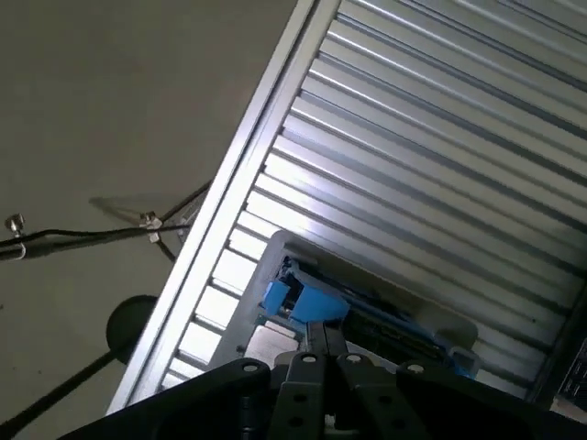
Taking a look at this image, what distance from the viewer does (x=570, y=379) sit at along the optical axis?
0.340m

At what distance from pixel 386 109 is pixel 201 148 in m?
0.887

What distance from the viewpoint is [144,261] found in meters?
1.139

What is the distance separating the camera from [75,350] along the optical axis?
1.143m

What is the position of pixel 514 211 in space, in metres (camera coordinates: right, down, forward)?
(0.215, -0.013, 0.350)

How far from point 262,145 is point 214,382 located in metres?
0.281

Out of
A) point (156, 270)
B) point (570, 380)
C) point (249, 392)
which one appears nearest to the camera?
point (249, 392)

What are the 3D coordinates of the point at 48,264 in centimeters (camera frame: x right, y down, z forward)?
(-78.3, 12.6, 115.0)

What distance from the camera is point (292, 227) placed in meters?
0.353

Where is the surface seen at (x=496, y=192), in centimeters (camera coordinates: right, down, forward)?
(19.7, -3.2, 35.0)

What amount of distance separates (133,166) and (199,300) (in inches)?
36.79

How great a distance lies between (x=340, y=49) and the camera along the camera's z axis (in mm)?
354

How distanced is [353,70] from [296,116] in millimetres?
72

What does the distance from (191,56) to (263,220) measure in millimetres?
1001

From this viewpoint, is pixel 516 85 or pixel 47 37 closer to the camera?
pixel 516 85

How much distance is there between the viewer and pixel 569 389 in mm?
338

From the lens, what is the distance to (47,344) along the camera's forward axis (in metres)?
1.145

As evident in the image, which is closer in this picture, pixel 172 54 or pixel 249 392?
pixel 249 392

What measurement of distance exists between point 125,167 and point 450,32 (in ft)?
3.463

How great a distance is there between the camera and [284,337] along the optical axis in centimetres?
33.1

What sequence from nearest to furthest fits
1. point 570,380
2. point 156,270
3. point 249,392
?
point 249,392 < point 570,380 < point 156,270

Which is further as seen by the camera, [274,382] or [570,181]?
[570,181]

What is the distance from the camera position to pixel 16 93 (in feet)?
3.827
